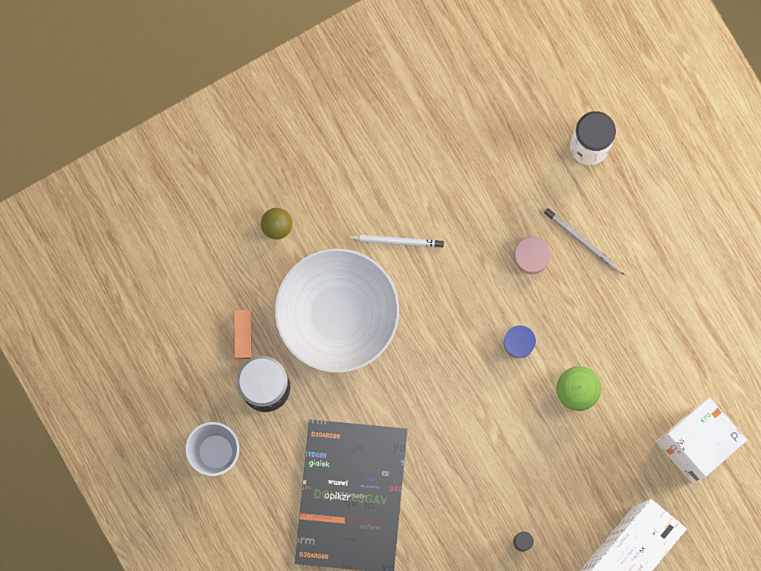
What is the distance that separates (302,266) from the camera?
399.0 centimetres

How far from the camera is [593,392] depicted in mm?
3958

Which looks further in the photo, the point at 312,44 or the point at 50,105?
the point at 50,105

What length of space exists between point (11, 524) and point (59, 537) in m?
0.082

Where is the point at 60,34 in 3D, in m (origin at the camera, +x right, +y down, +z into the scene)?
(-0.531, -0.417, 4.972)

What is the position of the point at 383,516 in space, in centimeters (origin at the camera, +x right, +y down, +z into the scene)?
(0.4, 30.7, 398.0)

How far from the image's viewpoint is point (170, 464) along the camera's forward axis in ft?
13.123

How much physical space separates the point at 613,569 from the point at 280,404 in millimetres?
529

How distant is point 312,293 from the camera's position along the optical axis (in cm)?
401.9

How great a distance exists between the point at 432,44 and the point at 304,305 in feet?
1.301

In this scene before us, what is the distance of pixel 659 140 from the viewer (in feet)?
13.269

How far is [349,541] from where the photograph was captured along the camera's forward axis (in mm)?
3976

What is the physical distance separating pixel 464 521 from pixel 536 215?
422mm

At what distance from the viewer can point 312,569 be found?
13.070 ft

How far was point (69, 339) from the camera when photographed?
401.8 cm

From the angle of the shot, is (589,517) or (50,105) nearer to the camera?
(589,517)
